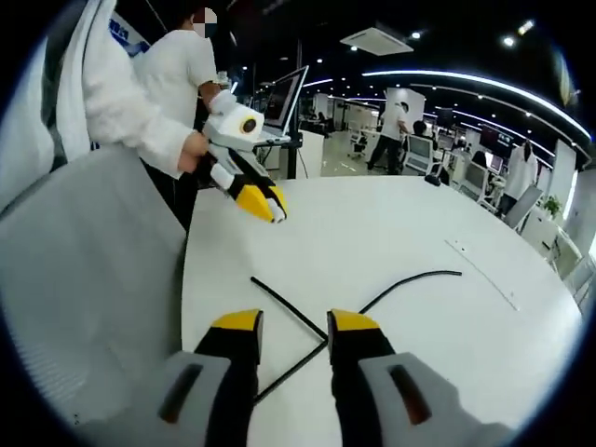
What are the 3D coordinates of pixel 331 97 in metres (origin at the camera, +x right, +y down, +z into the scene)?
(1.011, -3.866, 4.993)

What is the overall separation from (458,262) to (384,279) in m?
0.222

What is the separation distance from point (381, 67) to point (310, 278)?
5330 mm

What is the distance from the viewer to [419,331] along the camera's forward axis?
0.204 m

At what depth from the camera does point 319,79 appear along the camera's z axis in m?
4.586

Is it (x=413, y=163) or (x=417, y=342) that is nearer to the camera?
(x=417, y=342)

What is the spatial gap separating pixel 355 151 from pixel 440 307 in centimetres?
447.1

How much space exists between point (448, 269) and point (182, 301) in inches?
19.00

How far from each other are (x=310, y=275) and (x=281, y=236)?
0.115 metres

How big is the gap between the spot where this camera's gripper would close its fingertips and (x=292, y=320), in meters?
0.122

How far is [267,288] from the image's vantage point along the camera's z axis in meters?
0.266

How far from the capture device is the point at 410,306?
0.244 metres

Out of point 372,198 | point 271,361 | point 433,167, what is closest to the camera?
point 271,361

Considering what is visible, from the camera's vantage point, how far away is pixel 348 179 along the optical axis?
2.343 feet

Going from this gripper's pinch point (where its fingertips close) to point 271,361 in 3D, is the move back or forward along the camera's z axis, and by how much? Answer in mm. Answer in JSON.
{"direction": "forward", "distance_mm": 54}

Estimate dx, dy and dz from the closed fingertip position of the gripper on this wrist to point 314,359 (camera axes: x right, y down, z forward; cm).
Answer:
(1.5, 9.2, 5.8)

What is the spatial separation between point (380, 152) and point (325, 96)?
3068mm

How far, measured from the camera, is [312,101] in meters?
5.126

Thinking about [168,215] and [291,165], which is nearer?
[168,215]

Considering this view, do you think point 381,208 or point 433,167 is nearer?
point 381,208

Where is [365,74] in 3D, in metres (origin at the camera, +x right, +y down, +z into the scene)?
(1.796, -3.993, 3.831)

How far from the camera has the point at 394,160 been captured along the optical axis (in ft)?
10.075

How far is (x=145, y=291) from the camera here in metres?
0.205

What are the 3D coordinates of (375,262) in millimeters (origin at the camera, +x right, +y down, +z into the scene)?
(141, 68, 332)

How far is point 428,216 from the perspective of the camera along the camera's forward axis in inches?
19.81

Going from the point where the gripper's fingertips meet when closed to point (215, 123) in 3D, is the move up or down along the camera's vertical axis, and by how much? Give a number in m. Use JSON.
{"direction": "up", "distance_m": 0.201}

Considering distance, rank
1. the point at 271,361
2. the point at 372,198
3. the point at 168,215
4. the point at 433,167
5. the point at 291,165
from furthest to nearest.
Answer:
the point at 433,167 > the point at 291,165 > the point at 372,198 > the point at 168,215 > the point at 271,361
